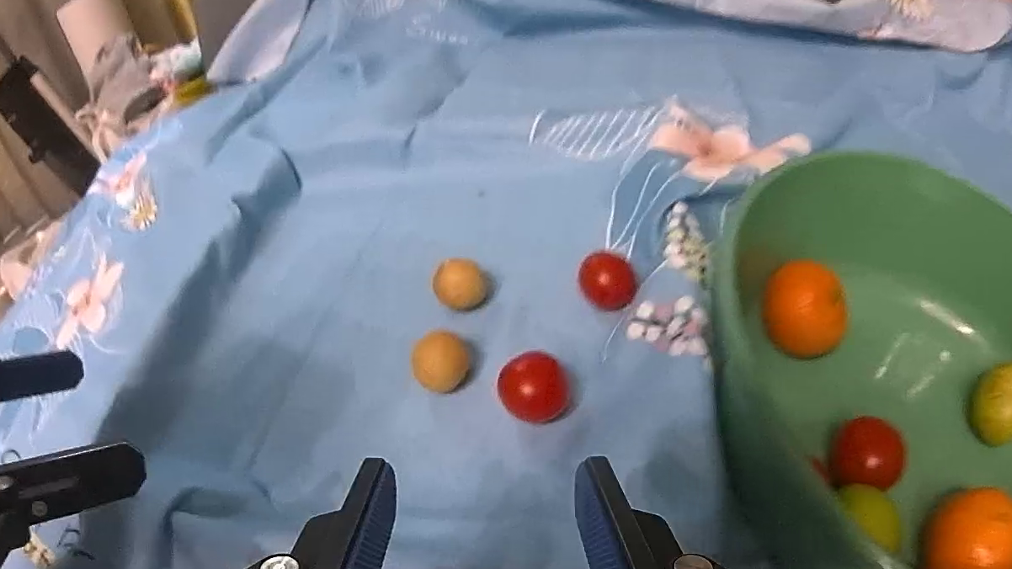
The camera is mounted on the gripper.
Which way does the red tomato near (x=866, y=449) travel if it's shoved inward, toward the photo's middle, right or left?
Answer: Left
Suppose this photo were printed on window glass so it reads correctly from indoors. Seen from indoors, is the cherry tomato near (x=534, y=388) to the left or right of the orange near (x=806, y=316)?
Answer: Left
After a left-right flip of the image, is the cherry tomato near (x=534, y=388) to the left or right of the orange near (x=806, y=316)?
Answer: Right
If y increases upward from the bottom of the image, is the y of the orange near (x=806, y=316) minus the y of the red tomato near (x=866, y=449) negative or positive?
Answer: Positive
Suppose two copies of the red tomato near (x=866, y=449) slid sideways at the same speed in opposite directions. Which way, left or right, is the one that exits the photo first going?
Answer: Right
